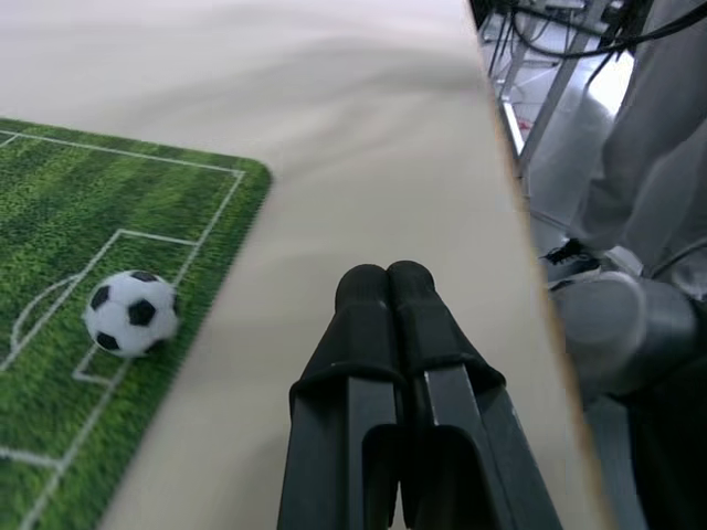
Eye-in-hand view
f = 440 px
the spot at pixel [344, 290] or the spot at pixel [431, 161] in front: the spot at pixel [344, 290]
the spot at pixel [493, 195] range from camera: 19.0 cm
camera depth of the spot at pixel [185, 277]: 14.2 cm
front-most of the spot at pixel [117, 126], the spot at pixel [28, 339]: the spot at pixel [28, 339]
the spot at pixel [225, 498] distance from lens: 9.6 cm
